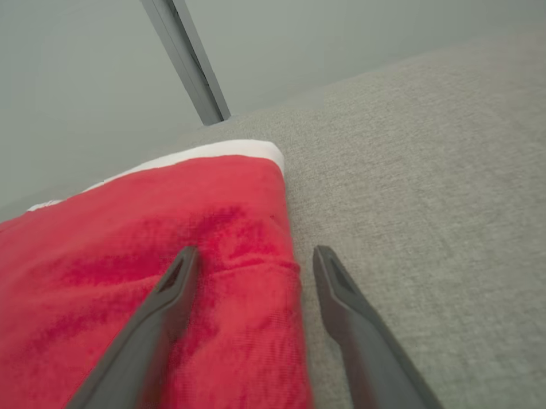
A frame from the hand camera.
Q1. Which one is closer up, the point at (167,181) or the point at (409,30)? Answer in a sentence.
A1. Measured from the camera, the closer of the point at (167,181) and the point at (409,30) is the point at (167,181).

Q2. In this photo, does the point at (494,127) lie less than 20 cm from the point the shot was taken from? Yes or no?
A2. yes

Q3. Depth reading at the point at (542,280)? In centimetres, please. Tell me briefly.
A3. The scene depth at the point at (542,280) is 8.9 cm.

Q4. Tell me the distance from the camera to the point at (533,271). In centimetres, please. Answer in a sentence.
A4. In camera coordinates, the point at (533,271) has a depth of 9.2 cm.

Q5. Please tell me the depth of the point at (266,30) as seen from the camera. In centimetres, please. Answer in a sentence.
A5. From the viewpoint of this photo, the point at (266,30) is 50.0 cm away.

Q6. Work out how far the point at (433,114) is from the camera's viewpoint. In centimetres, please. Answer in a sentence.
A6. The estimated depth of the point at (433,114) from the camera is 17.4 cm.

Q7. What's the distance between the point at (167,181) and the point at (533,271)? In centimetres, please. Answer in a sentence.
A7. Taking depth into account, the point at (167,181) and the point at (533,271) are 13.8 cm apart.

